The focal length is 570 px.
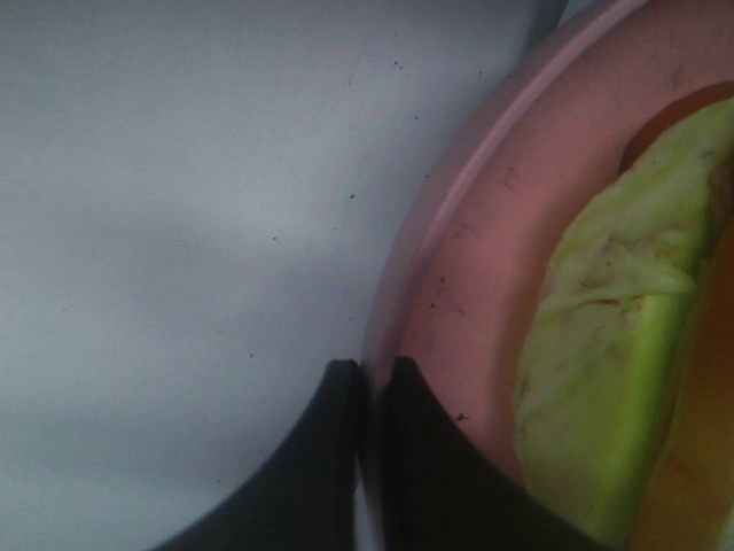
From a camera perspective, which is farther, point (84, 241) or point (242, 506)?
point (84, 241)

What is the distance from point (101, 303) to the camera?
0.658 feet

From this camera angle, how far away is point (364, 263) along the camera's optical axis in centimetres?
23.3

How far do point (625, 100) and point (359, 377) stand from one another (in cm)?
8.4

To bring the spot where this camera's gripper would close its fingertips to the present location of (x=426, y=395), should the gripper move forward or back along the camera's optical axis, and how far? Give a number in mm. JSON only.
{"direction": "back", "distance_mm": 21}

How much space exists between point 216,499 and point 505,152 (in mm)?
190

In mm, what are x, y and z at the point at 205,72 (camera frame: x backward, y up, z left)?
(-193, 61, 54)

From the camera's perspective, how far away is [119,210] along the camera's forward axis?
0.639ft

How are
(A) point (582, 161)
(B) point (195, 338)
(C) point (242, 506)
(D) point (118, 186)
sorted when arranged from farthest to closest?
(B) point (195, 338), (D) point (118, 186), (A) point (582, 161), (C) point (242, 506)

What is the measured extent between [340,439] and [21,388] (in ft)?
0.530

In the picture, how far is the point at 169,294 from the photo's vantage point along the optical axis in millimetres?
208

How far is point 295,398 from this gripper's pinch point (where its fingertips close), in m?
0.125

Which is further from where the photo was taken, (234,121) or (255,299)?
(255,299)

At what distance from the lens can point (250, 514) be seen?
66 mm

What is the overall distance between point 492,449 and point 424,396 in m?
0.056

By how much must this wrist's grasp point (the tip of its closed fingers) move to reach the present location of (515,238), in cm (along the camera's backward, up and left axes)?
(-0.9, 3.5, -3.3)

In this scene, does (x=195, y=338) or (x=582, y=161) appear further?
(x=195, y=338)

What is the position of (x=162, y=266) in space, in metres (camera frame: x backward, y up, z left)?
(-0.205, -0.005, 0.073)

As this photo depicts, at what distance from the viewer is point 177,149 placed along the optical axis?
196 millimetres

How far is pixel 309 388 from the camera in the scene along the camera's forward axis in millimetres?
239

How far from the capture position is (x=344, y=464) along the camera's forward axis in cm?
8.3

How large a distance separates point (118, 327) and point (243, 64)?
0.102m

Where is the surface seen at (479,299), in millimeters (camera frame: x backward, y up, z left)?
(-132, -10, -26)

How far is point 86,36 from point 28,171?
0.151 feet

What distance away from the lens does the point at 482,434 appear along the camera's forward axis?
0.466 feet

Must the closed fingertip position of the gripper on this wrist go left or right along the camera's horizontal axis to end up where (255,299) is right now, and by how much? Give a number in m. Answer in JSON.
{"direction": "left", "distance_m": 0.043}

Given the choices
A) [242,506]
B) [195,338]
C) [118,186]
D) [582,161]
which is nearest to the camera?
[242,506]
